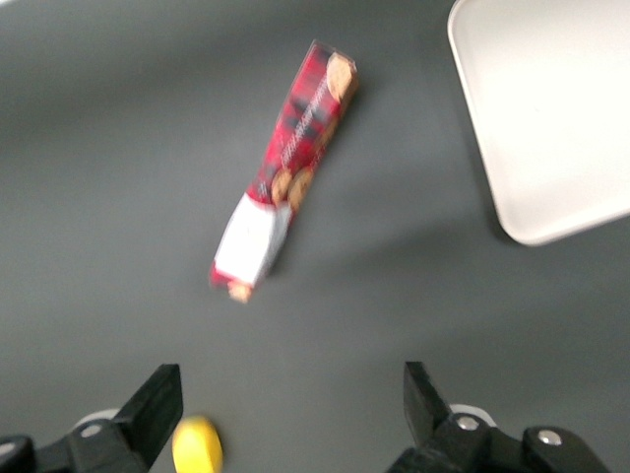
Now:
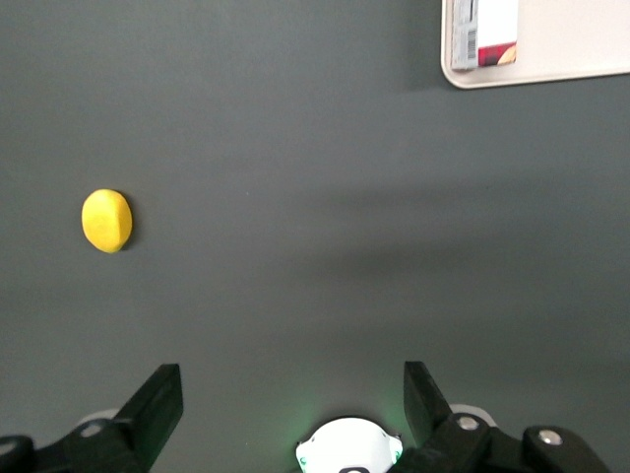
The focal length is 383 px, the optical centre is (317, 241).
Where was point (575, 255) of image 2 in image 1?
out of view
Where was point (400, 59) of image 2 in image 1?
[450, 221]
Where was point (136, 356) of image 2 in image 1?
out of view
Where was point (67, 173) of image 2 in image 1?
hidden
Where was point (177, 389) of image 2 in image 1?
on the gripper
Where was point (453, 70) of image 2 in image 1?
[510, 218]
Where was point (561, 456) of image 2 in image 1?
on the gripper
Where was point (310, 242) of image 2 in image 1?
[395, 412]
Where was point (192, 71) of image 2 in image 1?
hidden
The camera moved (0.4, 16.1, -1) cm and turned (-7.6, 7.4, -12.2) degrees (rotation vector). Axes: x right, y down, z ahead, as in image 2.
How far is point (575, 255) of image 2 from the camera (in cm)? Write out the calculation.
Match in image 1: out of view, so can't triangulate
Depth ~ 53.8 cm
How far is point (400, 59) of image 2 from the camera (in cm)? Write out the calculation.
Match in image 1: (450, 221)
Lens distortion: small
Corrected for the turn = (450, 221) rotated by (7.6, -7.4, 12.2) degrees = (405, 194)
Shift in y = 194 - 59 = 135 px
Pixels from centre = 194 - 241 = -47 px
Depth = (focal length * move down - pixels from centre * move ahead) / shift = (383 * 16.1 - (-47) * (-1)) / 135 = (6166.3 - 47) / 135 = 6119.3 / 135 = 45.3 cm
